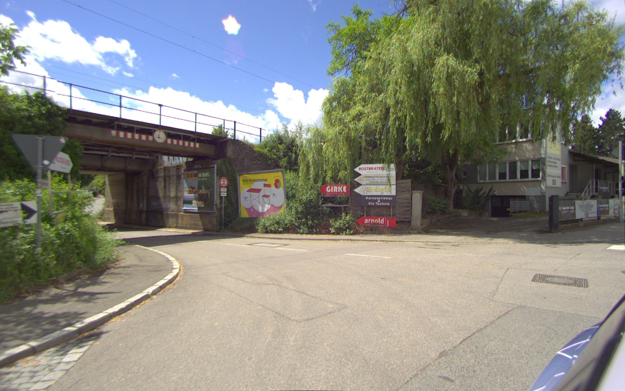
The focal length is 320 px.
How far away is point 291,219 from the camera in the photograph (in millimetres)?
16593

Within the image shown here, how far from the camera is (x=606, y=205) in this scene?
644 inches

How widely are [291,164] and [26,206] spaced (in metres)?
15.4

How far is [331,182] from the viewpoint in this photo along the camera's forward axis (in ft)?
54.3

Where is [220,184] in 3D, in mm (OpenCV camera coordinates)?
(-5177, -428, 19144)

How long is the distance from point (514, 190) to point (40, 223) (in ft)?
102

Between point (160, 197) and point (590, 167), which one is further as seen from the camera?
point (590, 167)

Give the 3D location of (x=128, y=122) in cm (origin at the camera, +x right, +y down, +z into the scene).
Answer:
(-915, -341, 1644)

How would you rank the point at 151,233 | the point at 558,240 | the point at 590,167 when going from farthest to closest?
the point at 590,167 → the point at 151,233 → the point at 558,240

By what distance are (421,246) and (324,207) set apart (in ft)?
19.8

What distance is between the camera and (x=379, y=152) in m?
15.6

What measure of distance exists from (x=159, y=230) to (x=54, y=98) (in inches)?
393

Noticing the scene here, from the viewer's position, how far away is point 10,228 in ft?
20.1

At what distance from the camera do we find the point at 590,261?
730 centimetres

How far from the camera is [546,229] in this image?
1322 cm

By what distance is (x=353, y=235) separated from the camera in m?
14.2

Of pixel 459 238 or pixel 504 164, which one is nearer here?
pixel 459 238

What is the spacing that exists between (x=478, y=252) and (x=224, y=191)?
47.7 ft

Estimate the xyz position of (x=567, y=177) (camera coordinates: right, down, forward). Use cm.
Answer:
(2214, -115, 2763)

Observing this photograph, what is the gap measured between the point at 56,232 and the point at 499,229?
1527 centimetres

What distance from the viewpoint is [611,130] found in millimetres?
76833

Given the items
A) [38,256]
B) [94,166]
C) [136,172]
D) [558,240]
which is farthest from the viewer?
[136,172]

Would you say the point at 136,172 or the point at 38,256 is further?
the point at 136,172
